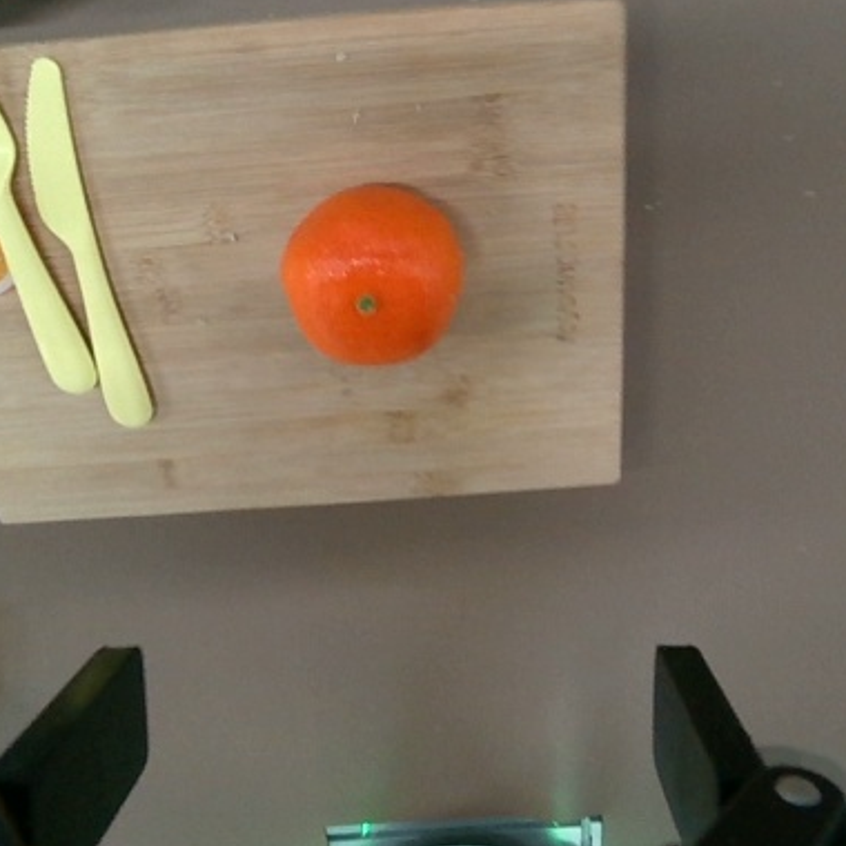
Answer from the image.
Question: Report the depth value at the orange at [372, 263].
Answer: about 33.2 centimeters

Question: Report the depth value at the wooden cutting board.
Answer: about 36.3 centimeters

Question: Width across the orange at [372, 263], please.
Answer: about 7.2 centimeters

